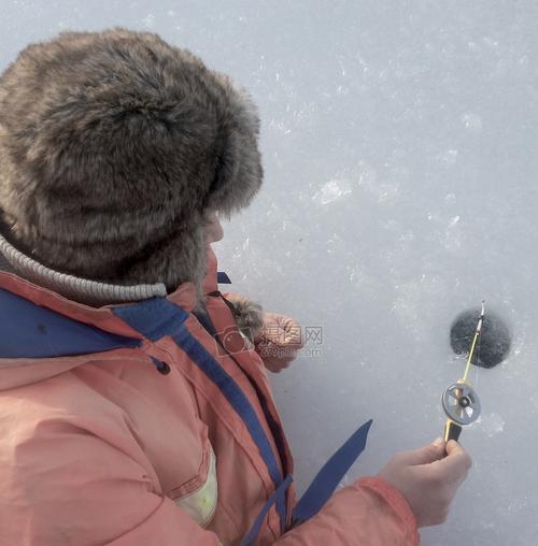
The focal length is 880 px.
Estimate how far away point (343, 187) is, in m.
1.704
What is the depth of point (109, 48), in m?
0.994
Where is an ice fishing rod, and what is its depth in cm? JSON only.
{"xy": [463, 393], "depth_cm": 134.3}
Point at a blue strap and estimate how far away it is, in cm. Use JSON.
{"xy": [236, 404], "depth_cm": 126.9}
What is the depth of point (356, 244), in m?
1.655
